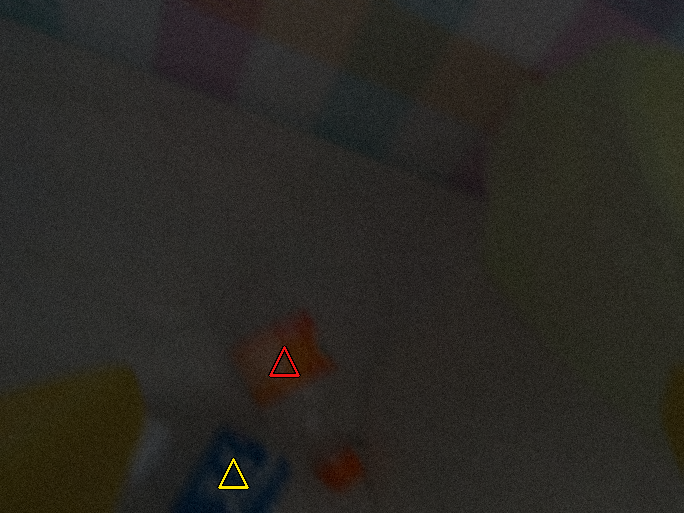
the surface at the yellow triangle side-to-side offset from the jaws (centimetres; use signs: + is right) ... -9
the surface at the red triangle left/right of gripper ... left
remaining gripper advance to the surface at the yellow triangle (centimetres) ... 11
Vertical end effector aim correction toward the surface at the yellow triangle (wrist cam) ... down
